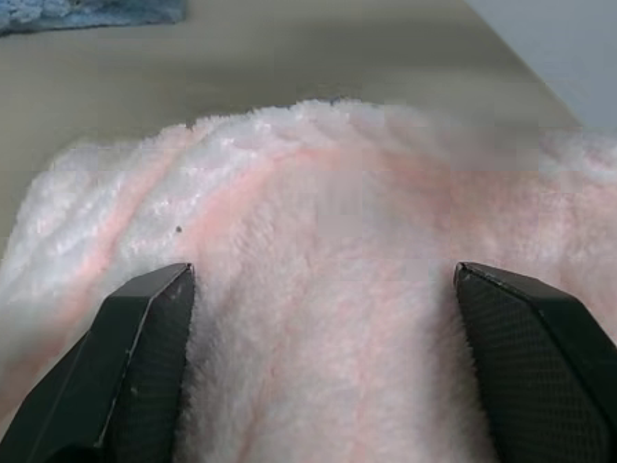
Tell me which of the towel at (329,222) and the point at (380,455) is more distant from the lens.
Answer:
towel at (329,222)
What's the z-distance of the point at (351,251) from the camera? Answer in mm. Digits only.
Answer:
108
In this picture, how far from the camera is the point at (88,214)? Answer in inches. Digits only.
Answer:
4.4
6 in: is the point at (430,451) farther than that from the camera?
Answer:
No
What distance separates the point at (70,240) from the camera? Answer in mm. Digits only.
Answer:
109
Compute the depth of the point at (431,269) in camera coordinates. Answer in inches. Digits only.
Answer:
4.2
